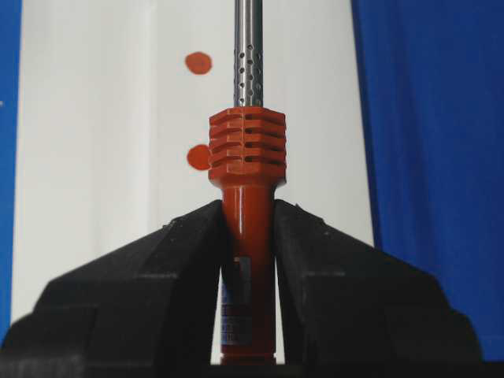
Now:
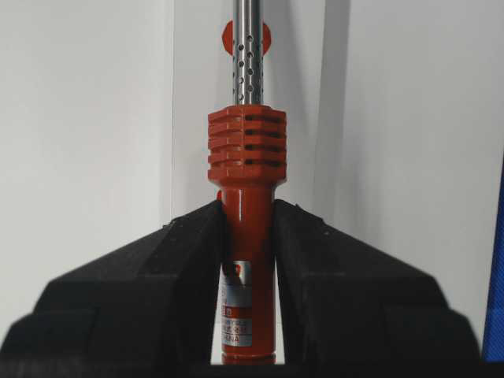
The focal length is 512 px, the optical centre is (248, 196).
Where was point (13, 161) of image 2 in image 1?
[70, 249]
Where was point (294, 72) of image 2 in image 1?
hidden
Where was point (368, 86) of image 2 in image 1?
[306, 194]
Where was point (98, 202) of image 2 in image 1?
hidden
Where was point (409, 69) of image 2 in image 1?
[330, 184]
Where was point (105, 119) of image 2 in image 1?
[135, 219]
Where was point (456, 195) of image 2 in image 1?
hidden
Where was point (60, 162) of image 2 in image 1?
[102, 249]
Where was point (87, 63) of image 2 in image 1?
[125, 184]
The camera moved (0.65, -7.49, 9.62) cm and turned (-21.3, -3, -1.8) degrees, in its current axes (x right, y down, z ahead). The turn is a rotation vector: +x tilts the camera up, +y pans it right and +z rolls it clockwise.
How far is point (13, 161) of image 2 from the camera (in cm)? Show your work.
In image 1: (70, 249)
Lens distortion: small
With the camera's turn undone = (70, 249) rotated by (21.3, 3, 1.8) degrees = (96, 50)
Parallax in y = 50 − 161 = -111 px
Pixels from centre = 50 − 196 = -146 px
Depth = (focal length × move down − pixels from centre × move ahead) / parallax = (512 × (-7.49) − (-146) × 9.62) / (-111) = (-3834.88 − (-1404.52)) / (-111) = -2430.36 / (-111) = 21.9 cm
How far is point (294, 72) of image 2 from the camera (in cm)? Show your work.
In image 1: hidden, so can't triangulate
Estimated depth ≈ 20.9 cm
